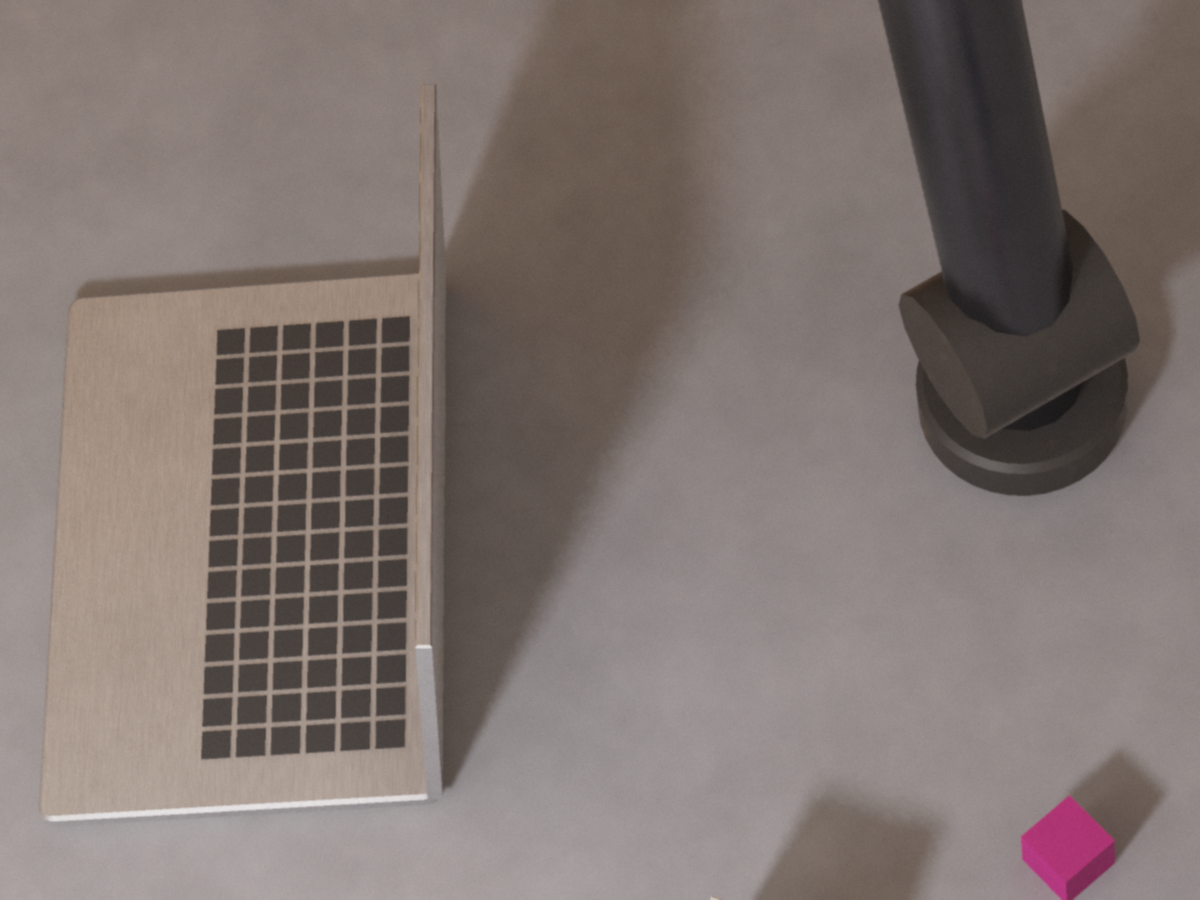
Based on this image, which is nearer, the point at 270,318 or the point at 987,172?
the point at 987,172

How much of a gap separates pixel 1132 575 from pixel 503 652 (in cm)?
34.1

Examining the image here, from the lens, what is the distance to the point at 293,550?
2.056 m

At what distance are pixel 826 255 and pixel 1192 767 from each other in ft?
1.210

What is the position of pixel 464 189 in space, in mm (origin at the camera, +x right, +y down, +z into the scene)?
(-78, -151, 2162)

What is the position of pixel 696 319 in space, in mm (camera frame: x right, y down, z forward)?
(54, -74, 2105)

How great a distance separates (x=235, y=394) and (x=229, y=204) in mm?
134

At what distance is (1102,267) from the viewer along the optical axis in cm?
193.4

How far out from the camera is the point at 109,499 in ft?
6.842

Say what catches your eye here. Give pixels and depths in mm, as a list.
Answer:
- laptop (252, 546): 2060 mm

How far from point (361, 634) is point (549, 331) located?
213 mm

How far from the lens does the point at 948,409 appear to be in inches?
79.53

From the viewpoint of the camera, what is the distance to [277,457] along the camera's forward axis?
2.084 meters

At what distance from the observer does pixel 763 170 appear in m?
2.143

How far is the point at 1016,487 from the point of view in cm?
201.7

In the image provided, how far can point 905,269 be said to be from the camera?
2102 mm

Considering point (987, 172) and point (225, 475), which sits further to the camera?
point (225, 475)
